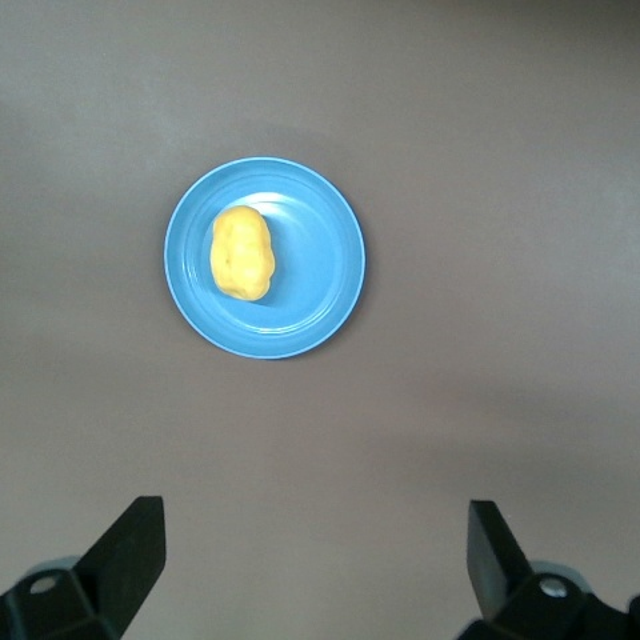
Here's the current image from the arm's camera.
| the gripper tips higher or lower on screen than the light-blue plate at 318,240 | Lower. |
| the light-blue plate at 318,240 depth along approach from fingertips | 0.373 meters. |
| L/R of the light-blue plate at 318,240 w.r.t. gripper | Left. |
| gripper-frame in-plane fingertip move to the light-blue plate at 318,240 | Left by 0.023 meters / up by 0.100 meters. |
